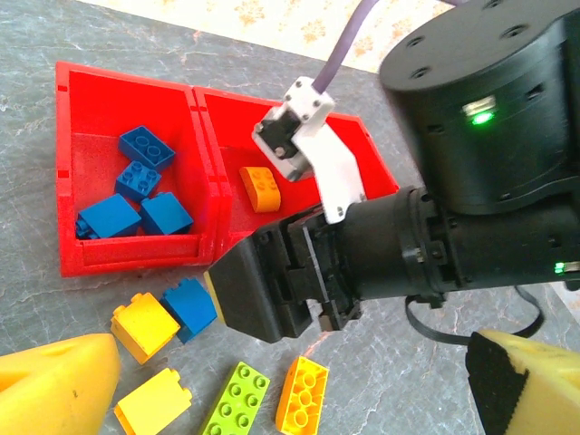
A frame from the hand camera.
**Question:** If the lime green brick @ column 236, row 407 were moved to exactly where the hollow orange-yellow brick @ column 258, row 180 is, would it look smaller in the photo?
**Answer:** yes

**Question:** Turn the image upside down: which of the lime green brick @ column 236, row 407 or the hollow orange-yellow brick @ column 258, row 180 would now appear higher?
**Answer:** the lime green brick

